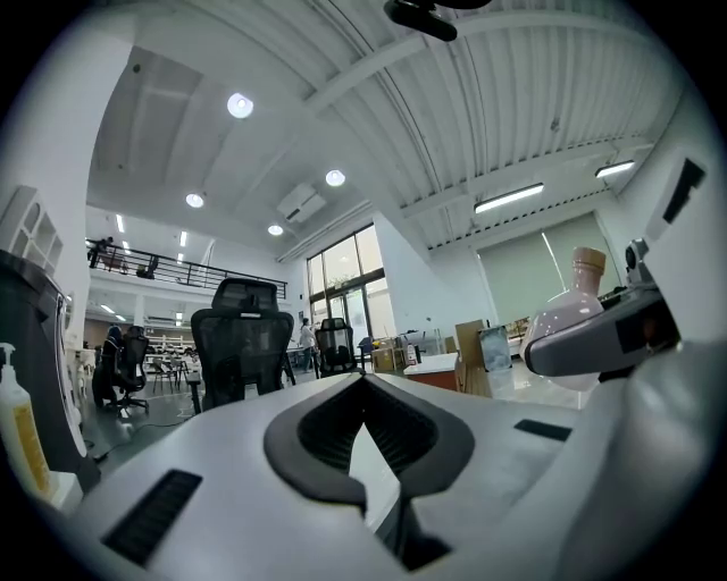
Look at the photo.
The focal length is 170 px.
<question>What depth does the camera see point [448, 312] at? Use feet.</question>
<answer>12.1ft</answer>
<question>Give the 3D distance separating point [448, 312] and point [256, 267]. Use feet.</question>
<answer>20.8ft</answer>
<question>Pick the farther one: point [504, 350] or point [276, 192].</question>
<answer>point [276, 192]</answer>
